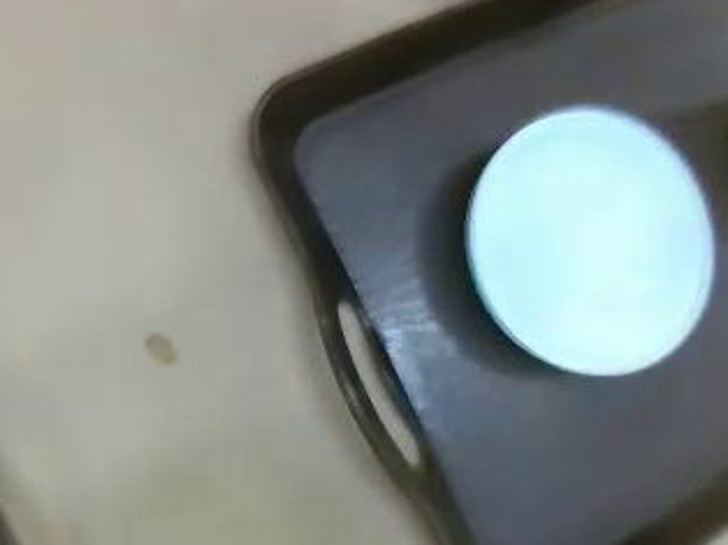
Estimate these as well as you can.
Q1. Need depth of the blue bowl at (592, 242) from the camera. I need it in cm. Write numbers in words.
A1. thirty-nine centimetres

Q2. whats closer to the camera the spot at pixel (536, 513) or the spot at pixel (1, 402)
A2. the spot at pixel (1, 402)

Q3. Is the distance from the camera to the spot at pixel (450, 98) greater than the distance to the spot at pixel (28, 534)?
A3. yep

Q4. how much deeper in the frame is the spot at pixel (652, 471) than the spot at pixel (149, 284)
I need it in cm. Write numbers in words.
A4. six centimetres

Q5. Can you tell how far the spot at pixel (200, 80) is from the camera? I need it in cm. Write numbers in words.
A5. thirty-nine centimetres

